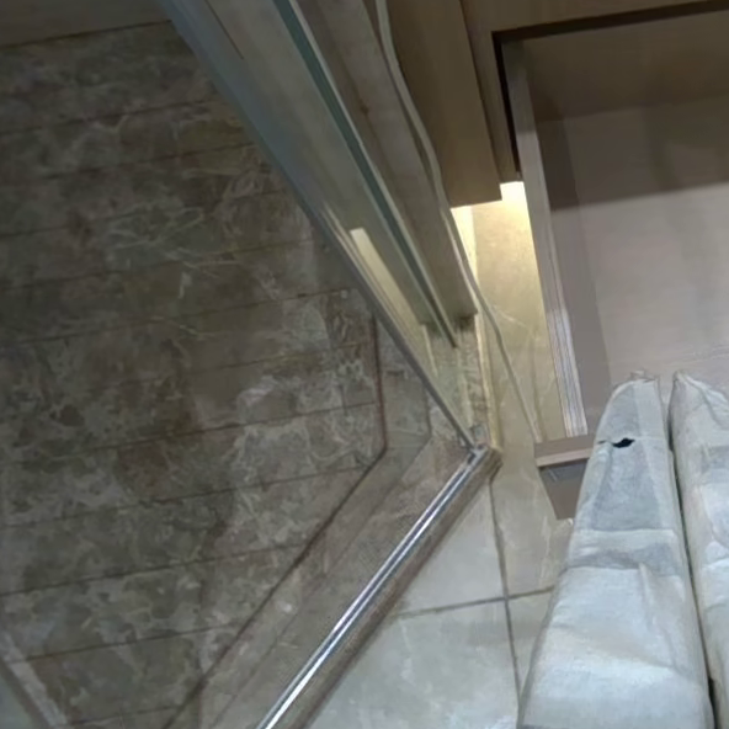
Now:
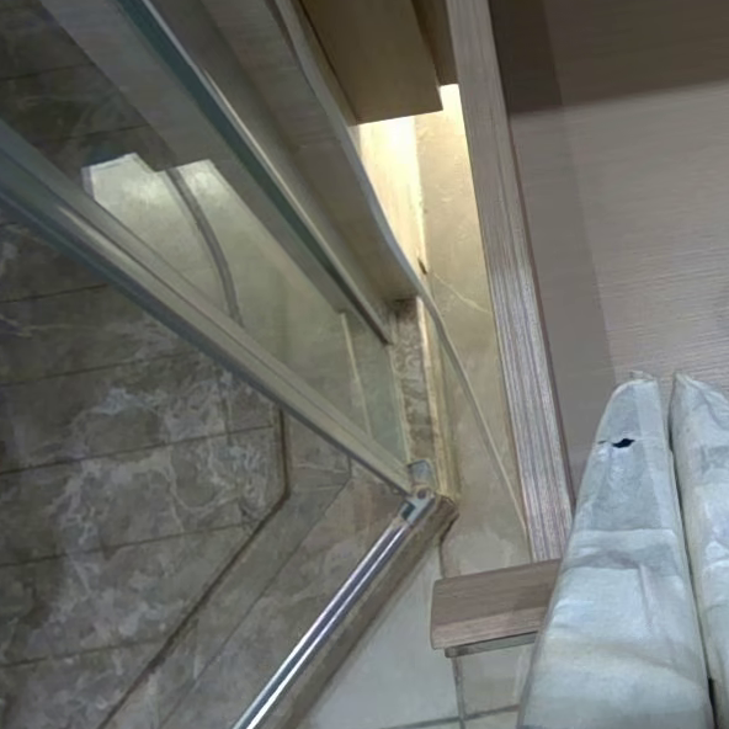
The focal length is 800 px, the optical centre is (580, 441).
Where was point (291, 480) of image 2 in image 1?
[387, 439]
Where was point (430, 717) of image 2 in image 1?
[484, 597]
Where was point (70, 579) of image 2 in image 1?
[240, 505]
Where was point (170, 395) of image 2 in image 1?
[303, 381]
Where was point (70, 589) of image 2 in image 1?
[240, 511]
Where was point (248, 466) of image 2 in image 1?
[359, 429]
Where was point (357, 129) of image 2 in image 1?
[451, 211]
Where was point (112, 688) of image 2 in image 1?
[272, 576]
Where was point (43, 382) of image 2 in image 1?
[213, 371]
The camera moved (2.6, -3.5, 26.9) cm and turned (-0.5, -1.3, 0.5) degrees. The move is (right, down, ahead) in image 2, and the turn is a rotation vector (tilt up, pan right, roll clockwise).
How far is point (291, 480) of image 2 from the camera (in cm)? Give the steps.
In image 1: (387, 439)
Lens distortion: small
Corrected for the turn = (387, 439) rotated by (0.5, 1.3, -0.5) degrees = (406, 434)
Parallax in x = 406 − 291 = 115 px
Pixels from centre = 406 − 580 = -174 px
Depth = (focal length × move right − pixels from centre × move ahead) / parallax = (800 × 2.6 − (-174) × 26.9) / 115 = (2080 − (-4680.6)) / 115 = 6760.6 / 115 = 58.8 cm
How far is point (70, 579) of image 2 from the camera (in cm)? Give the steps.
In image 1: (240, 505)
Lens distortion: small
Corrected for the turn = (240, 505) rotated by (0.5, 1.3, -0.5) degrees = (262, 500)
Parallax in x = 262 − 70 = 192 px
Pixels from centre = 262 − 580 = -318 px
Depth = (focal length × move right − pixels from centre × move ahead) / parallax = (800 × 2.6 − (-318) × 26.9) / 192 = (2080 − (-8554.2)) / 192 = 10634.2 / 192 = 55.4 cm
